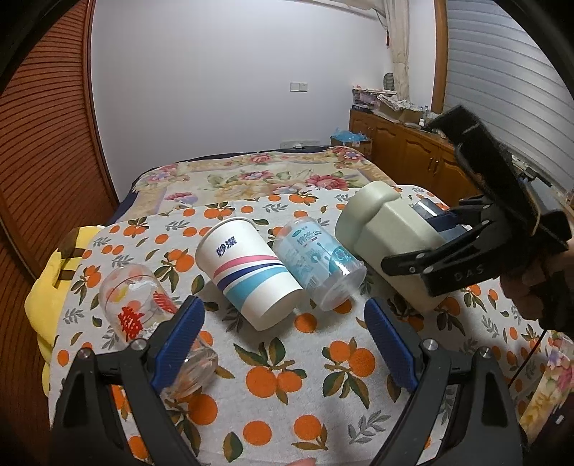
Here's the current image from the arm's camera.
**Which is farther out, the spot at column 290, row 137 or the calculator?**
Can't see any calculator

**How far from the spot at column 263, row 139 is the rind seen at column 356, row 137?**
Not found

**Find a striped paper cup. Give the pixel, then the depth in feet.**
column 248, row 272, 0.5 feet

